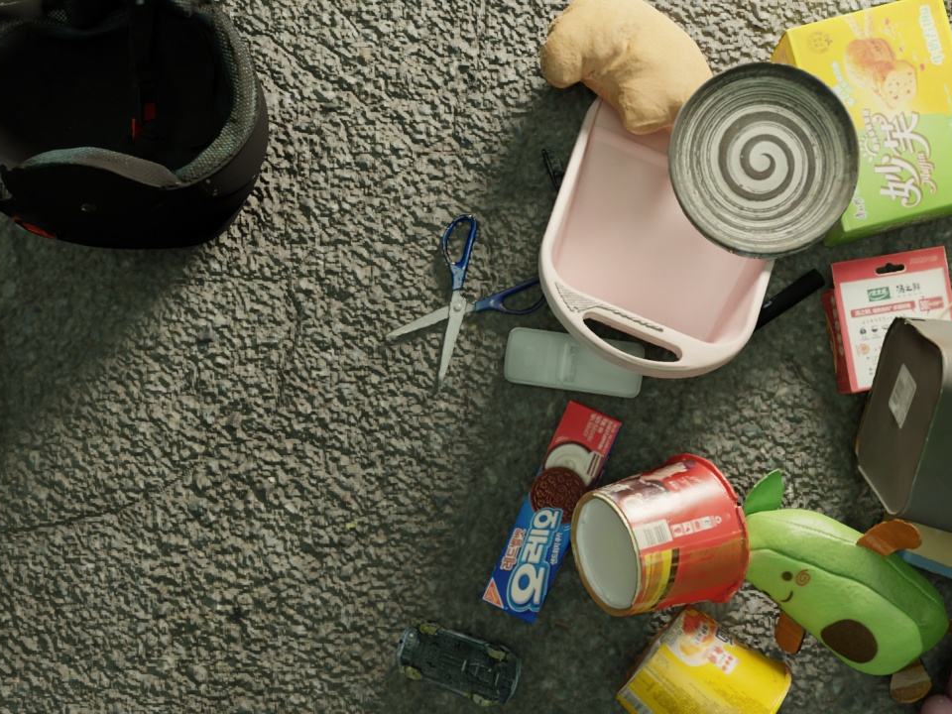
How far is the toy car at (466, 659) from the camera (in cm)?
86.4
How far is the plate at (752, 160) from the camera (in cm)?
83.9
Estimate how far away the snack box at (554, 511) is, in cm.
86.4
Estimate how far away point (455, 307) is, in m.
0.893
